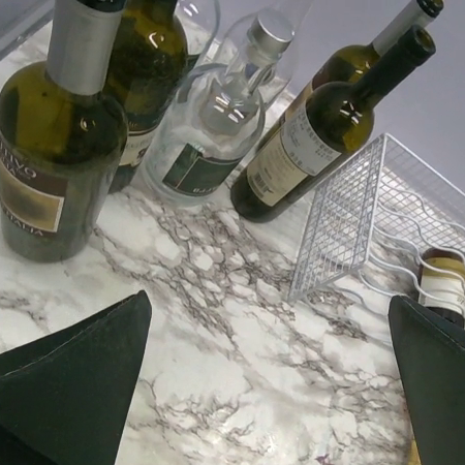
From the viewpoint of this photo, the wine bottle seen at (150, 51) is 28.7 centimeters away.
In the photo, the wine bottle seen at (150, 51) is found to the left of the gripper.
